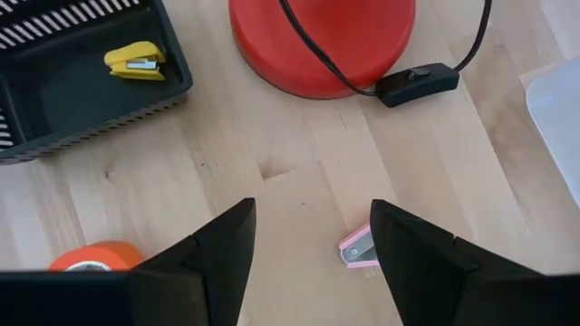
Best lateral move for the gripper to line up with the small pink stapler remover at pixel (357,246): right.
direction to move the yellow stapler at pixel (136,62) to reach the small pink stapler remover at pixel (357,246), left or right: right
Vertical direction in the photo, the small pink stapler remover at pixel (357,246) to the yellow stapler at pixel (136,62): up.
